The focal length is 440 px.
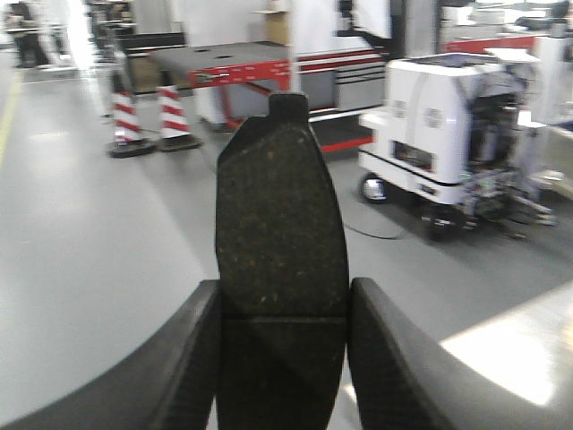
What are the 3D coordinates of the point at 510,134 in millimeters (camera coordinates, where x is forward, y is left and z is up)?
(2188, -1110, 325)

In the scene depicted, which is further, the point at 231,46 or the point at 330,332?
the point at 231,46

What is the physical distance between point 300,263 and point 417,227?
2423 mm

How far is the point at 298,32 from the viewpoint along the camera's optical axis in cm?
280.4

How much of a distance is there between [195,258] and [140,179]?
49.19 inches

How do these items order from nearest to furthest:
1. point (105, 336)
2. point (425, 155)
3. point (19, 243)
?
1. point (105, 336)
2. point (425, 155)
3. point (19, 243)

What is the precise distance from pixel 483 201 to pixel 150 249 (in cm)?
170.5

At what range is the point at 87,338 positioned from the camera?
169.1 centimetres

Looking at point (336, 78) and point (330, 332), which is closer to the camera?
point (330, 332)

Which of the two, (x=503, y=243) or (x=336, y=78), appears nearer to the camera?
(x=503, y=243)

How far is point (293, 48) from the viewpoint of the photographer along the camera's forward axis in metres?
2.808

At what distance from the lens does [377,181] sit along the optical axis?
264.0cm

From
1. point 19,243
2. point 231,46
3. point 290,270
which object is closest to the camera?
point 290,270

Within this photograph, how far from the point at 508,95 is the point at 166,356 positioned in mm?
2316

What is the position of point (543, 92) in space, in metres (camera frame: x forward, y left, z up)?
(2.209, -1.280, 0.538)

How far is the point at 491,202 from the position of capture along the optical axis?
7.396 ft

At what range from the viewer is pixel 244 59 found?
2.789 metres

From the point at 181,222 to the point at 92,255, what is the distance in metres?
0.507

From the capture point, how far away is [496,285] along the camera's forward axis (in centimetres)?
192.7

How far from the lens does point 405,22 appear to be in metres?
2.294

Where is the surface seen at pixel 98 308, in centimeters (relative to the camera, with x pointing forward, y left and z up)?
(185.7, 77.9, -45.0)

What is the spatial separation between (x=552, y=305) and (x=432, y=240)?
181.4 centimetres

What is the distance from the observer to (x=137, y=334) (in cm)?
169.8
